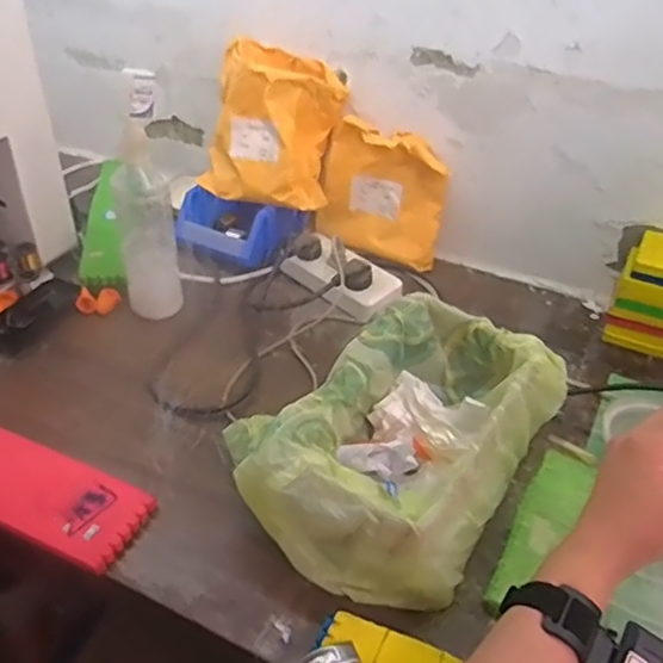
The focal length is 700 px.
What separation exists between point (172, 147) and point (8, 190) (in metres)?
0.28

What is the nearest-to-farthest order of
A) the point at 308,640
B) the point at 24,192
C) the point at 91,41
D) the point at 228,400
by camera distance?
the point at 308,640 → the point at 228,400 → the point at 24,192 → the point at 91,41

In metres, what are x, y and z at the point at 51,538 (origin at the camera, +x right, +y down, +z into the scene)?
(-0.232, 0.172, 0.581)

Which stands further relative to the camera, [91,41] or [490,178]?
[91,41]

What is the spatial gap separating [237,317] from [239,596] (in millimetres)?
372

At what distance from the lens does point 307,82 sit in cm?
85.5

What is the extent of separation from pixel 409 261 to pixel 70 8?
626 millimetres

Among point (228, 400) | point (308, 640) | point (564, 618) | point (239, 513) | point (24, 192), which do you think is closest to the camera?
point (564, 618)

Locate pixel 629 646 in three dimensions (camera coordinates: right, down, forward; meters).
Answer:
(0.195, 0.206, 0.458)

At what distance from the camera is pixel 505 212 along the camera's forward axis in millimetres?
874

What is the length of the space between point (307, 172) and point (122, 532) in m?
0.49

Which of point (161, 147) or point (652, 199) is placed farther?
point (161, 147)

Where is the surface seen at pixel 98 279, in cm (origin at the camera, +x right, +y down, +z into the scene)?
(-28.3, -6.3, 85.0)

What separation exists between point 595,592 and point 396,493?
18.0 cm

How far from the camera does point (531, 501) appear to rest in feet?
2.04

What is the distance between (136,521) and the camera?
23.69 inches

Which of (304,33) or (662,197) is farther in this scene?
(304,33)

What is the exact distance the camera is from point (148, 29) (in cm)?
97.1

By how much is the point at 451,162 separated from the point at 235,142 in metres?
0.27

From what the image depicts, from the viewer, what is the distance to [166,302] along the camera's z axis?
0.82 metres

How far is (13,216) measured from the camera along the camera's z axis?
2.766ft

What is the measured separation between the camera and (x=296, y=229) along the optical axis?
3.196 ft

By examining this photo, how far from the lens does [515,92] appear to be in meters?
0.78
